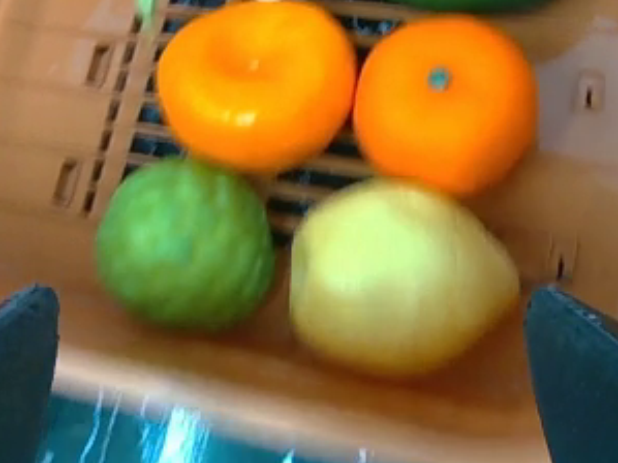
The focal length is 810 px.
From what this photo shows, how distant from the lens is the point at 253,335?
35.4 centimetres

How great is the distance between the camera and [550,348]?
13.5 centimetres

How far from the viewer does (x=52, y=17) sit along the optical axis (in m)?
0.426

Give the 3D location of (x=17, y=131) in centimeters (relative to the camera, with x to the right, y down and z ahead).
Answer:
(-15.2, -5.2, 41.7)

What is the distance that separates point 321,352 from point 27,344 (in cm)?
19.3

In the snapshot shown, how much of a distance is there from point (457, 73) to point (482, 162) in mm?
36

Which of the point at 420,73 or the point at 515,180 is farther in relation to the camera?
the point at 515,180

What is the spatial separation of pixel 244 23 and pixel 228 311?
0.122 meters

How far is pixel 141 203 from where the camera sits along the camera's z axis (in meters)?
0.316

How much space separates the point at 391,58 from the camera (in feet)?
1.060

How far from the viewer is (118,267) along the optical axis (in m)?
0.312

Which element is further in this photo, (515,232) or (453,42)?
(515,232)

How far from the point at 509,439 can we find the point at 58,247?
26.2 cm

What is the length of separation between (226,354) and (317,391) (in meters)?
0.080

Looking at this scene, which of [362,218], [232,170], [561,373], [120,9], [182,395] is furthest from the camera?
[120,9]

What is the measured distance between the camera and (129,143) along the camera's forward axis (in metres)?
0.401

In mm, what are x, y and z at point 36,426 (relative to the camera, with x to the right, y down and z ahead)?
(-46, 33, 138)

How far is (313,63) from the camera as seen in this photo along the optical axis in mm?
333

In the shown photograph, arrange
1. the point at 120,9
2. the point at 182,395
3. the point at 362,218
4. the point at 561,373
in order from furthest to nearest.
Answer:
the point at 120,9 > the point at 362,218 > the point at 182,395 > the point at 561,373

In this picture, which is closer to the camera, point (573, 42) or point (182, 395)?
point (182, 395)

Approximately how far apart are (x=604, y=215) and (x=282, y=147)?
0.456 ft

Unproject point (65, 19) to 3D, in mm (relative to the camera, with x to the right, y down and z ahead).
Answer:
(-130, -113, 424)

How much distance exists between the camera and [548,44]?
363 mm
